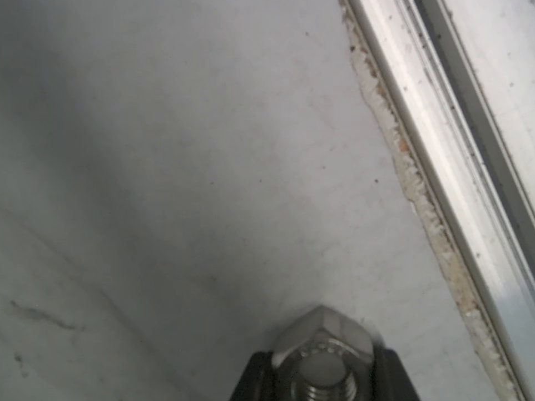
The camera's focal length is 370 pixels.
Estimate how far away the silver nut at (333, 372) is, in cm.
8.5
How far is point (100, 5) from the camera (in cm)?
8.6
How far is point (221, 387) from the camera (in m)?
0.094
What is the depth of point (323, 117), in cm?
8.9
